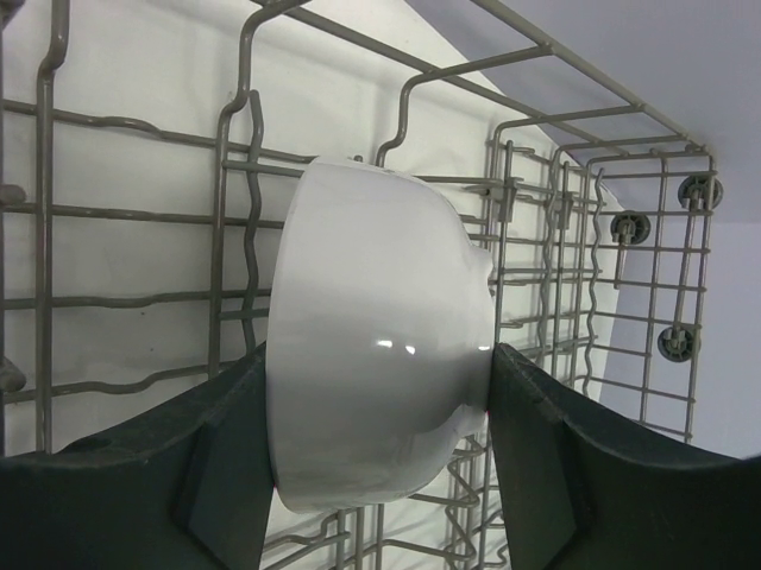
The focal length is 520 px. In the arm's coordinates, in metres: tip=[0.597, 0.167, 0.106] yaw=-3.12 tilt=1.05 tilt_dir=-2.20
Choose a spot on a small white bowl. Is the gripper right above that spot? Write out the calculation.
Small white bowl: at (378, 333)
Going straight down, the gripper lands at: (235, 312)
Offset right in the image ≈ -0.025 m (measured parallel to the ground, though from here the point appears right of the landing spot)
Offset up in the image ≈ 0.012 m (measured parallel to the ground, though from here the point appears below the landing spot)
Image right, in the arm's axes = (cos(yaw), sin(yaw)) = (cos(-3.12), sin(-3.12)) = (-1.000, -0.022)
Image up, in the arm's axes = (-sin(yaw), cos(yaw)) = (0.022, -1.000)
Move = offset right × image right + offset up × image up = -0.025 × (-1.000, -0.022) + 0.012 × (0.022, -1.000) = (0.025, -0.011) m
New position = tip + move = (0.597, 0.167) + (0.025, -0.011) = (0.622, 0.156) m
Length of the move = √(0.025² + (-0.011)²) = 0.027 m
Lined up (within 0.02 m)? 0.027 ≥ 0.02, so no
